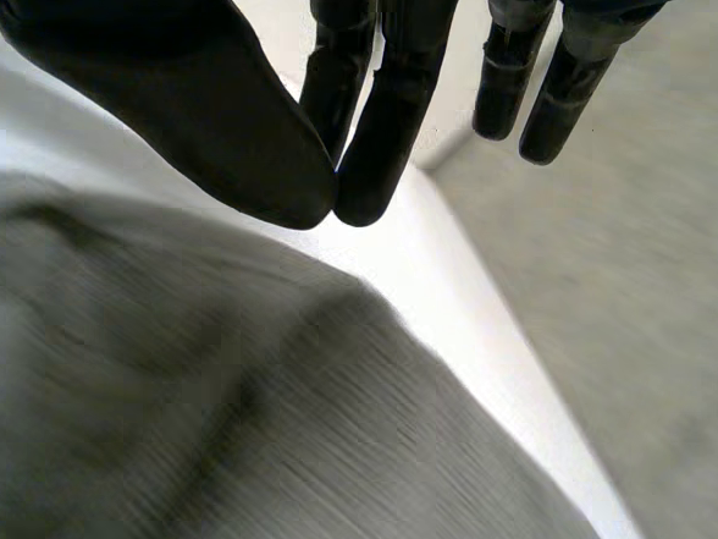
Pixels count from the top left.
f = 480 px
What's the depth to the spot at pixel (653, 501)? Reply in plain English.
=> Relative to the camera, the spot at pixel (653, 501) sits at a depth of 55.6 centimetres.
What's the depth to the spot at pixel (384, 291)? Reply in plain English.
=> Relative to the camera, the spot at pixel (384, 291) sits at a depth of 47.1 centimetres.
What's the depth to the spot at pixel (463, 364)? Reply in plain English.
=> Relative to the camera, the spot at pixel (463, 364) sits at a depth of 49.8 centimetres.
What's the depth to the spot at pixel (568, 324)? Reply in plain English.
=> Relative to the camera, the spot at pixel (568, 324) sits at a depth of 67.9 centimetres.
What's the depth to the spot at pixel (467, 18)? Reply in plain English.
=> Relative to the camera, the spot at pixel (467, 18) sits at a depth of 72.9 centimetres.
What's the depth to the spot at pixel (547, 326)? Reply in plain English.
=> Relative to the camera, the spot at pixel (547, 326) sits at a depth of 69.9 centimetres.
